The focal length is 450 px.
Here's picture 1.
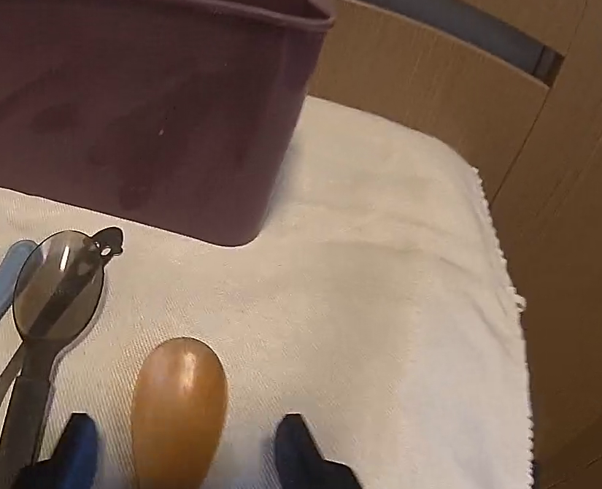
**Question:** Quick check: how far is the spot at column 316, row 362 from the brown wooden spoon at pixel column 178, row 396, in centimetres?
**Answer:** 5.4 centimetres

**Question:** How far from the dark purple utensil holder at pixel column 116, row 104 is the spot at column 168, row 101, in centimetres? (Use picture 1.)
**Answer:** 2.1 centimetres

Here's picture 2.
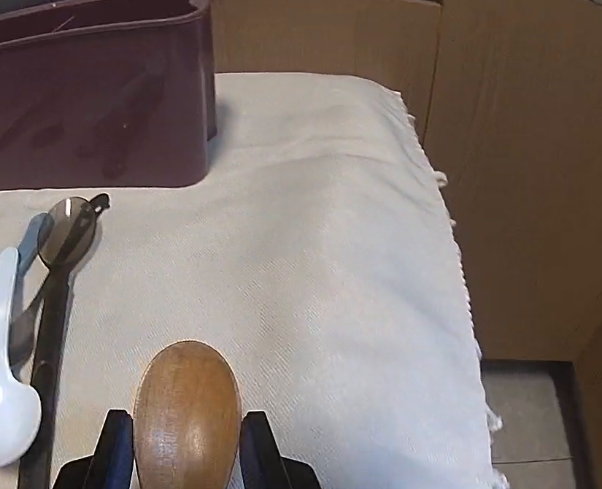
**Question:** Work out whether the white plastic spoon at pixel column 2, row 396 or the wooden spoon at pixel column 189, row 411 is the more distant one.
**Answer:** the white plastic spoon

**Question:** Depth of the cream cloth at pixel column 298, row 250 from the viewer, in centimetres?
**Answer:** 21.3 centimetres

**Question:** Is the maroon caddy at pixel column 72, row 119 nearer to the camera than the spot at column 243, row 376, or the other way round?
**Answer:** the spot at column 243, row 376

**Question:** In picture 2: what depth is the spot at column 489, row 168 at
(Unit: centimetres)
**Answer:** 45.9 centimetres

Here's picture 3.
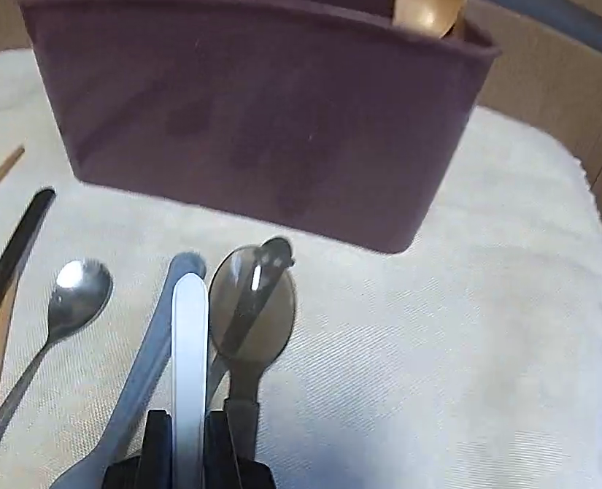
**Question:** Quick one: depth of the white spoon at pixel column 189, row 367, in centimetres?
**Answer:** 11.3 centimetres

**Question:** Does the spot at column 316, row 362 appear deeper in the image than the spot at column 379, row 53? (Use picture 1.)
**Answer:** no

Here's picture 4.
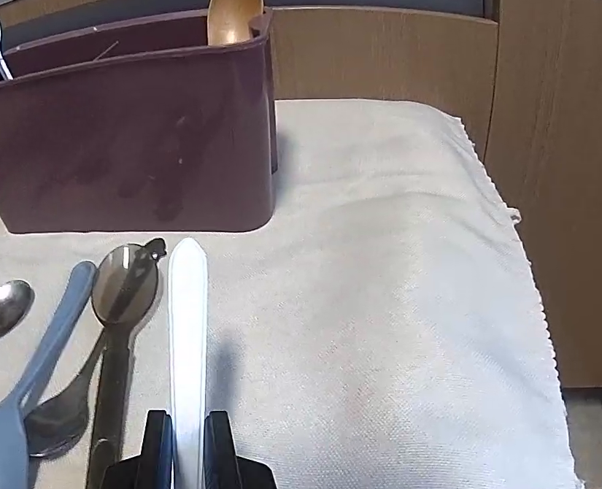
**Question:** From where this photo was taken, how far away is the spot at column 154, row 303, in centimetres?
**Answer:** 20.0 centimetres

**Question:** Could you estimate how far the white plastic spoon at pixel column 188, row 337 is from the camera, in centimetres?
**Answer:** 11.3 centimetres

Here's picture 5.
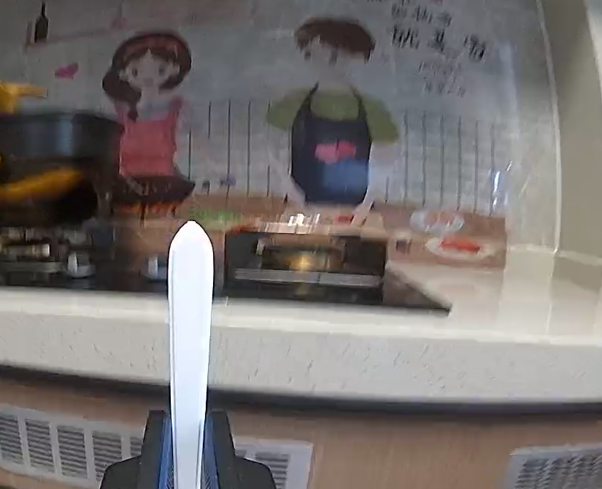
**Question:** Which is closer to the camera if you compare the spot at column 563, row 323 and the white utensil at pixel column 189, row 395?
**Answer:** the white utensil at pixel column 189, row 395

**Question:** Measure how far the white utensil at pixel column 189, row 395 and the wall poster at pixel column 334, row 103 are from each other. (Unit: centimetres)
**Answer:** 84.7 centimetres

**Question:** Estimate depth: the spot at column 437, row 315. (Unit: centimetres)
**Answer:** 40.1 centimetres

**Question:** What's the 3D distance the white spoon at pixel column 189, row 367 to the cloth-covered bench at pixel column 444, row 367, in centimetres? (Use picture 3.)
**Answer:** 10.1 centimetres

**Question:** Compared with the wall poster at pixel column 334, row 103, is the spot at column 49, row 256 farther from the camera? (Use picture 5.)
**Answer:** no

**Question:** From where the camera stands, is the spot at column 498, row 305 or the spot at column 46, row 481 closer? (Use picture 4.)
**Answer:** the spot at column 46, row 481

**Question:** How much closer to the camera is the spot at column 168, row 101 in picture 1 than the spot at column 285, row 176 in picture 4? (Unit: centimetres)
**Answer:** 13.5 centimetres

